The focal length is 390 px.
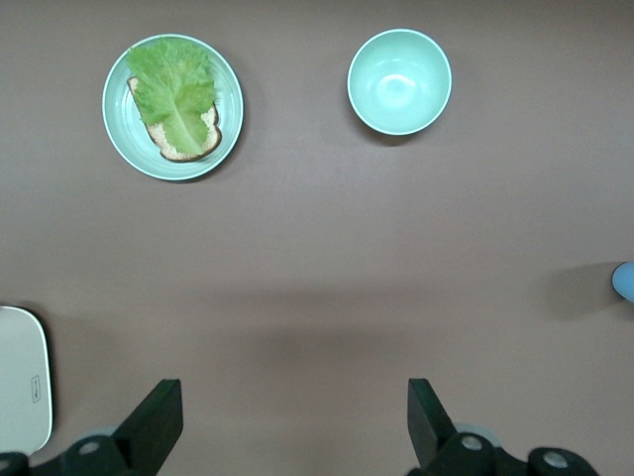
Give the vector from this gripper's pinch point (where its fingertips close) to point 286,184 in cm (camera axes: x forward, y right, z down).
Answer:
(39.9, -3.9, -14.6)

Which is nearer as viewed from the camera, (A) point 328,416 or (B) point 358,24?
(B) point 358,24

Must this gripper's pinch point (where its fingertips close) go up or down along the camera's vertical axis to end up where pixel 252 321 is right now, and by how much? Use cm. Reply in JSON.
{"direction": "down", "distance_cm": 5.9}

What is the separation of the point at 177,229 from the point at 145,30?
0.944ft

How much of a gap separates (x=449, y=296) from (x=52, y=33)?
693mm

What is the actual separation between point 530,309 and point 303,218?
0.370m

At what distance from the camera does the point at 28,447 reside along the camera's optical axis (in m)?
0.584

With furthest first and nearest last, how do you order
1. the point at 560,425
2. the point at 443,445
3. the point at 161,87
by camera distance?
1. the point at 560,425
2. the point at 161,87
3. the point at 443,445

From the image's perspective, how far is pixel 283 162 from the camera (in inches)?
22.05

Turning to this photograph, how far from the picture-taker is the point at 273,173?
56.2 cm

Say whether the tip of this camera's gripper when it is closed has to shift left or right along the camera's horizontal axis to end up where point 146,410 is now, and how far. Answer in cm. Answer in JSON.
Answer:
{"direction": "left", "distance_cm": 4.7}

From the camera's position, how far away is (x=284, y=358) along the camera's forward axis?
592mm

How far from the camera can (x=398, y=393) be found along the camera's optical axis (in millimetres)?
596

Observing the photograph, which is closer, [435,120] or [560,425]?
[435,120]

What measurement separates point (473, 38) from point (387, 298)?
0.393m

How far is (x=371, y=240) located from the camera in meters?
0.571

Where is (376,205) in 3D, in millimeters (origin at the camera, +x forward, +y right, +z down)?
(565, 83, -54)

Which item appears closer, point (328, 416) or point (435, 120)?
point (435, 120)

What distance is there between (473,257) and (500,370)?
0.184 m

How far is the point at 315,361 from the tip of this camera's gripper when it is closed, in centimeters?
44.5

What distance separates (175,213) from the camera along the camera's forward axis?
0.570 meters

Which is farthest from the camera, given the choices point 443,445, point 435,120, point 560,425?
point 560,425

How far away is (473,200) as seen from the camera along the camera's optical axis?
1.845 ft

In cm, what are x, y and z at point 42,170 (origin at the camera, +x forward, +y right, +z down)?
(56.6, -41.4, -10.7)

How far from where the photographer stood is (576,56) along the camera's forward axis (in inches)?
21.18

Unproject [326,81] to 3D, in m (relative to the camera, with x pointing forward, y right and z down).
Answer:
(0.547, 0.009, -0.229)

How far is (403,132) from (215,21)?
310 mm
